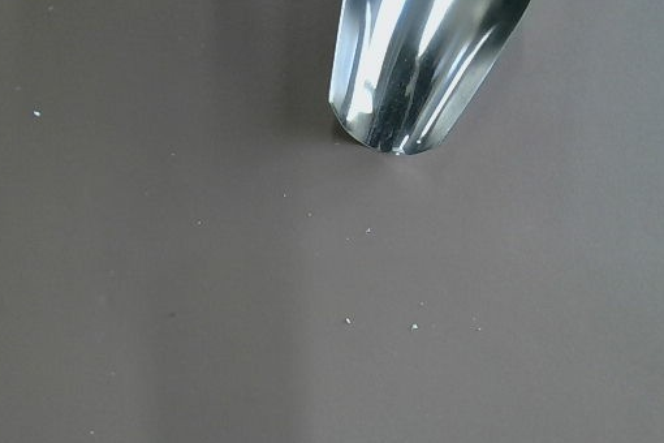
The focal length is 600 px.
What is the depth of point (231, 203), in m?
0.361
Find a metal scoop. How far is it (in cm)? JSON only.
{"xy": [434, 4], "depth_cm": 32.5}
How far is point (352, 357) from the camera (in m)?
0.360
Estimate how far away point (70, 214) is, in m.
0.366
